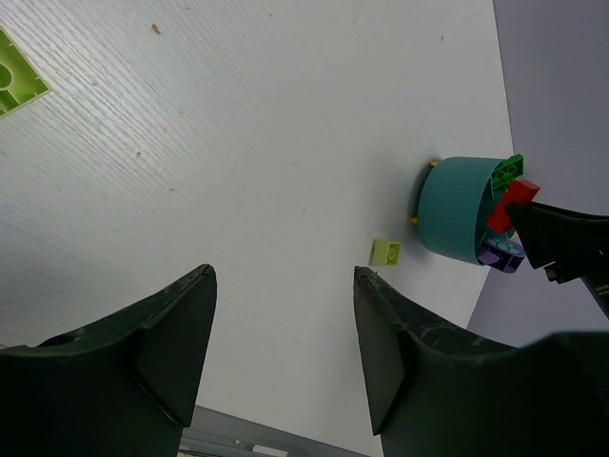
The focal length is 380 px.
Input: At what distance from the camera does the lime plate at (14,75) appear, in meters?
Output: 0.18
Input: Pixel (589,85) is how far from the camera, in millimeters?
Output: 631
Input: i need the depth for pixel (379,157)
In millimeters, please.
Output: 447
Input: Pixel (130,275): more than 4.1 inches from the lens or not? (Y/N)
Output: Y
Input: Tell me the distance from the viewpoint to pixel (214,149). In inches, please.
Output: 11
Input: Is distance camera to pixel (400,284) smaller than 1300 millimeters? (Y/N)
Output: Y
